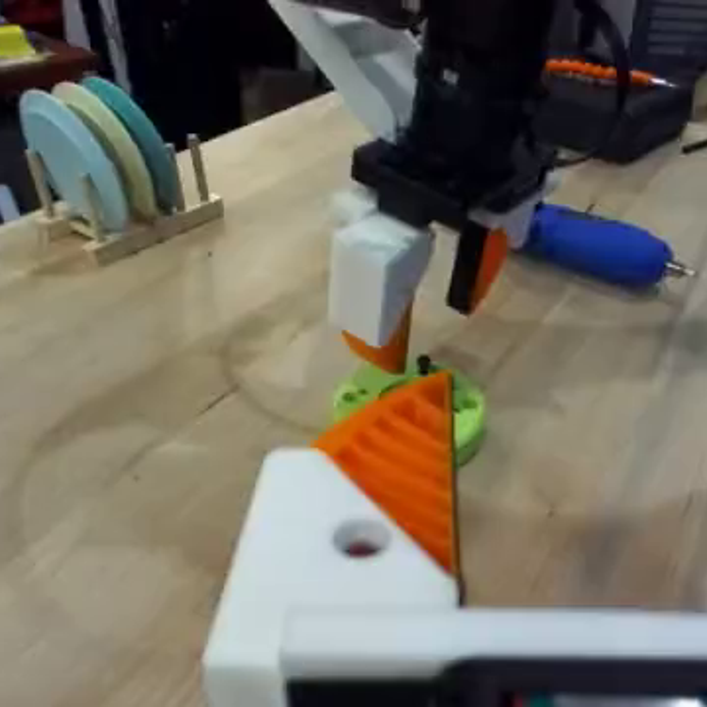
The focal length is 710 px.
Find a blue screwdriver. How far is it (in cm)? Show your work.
Location: (601, 248)
Edges: (602, 279), (621, 223)
Apparent size = √((621 - 602)² + (279 - 223)²) = 59 px
Actual size ≈ 4.6 cm
Distance = focal length × actual size / apparent size = 710 × 4.6 / 59 = 55.4 cm
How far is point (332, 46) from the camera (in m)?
0.342
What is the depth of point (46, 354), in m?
0.465
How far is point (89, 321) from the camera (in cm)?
49.9
